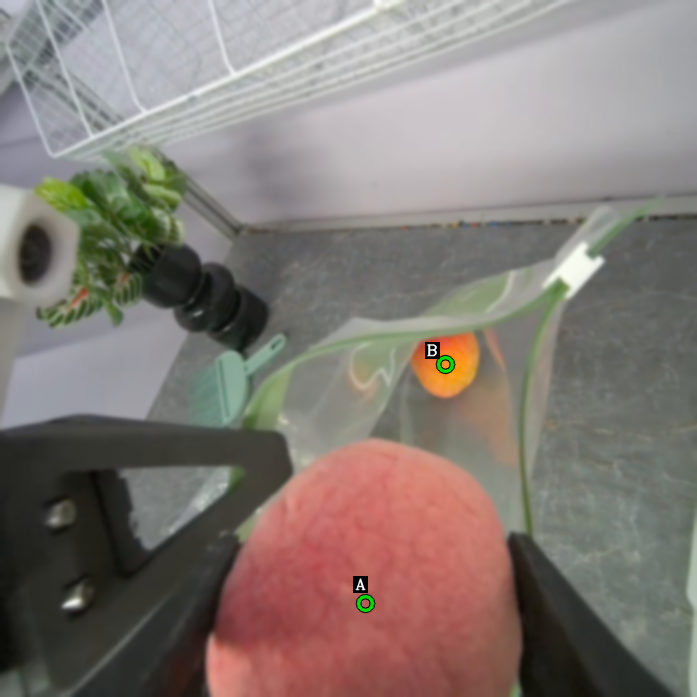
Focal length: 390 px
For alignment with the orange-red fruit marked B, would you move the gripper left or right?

right

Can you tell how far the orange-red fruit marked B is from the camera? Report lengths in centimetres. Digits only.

33.8

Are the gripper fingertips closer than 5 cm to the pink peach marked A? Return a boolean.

true

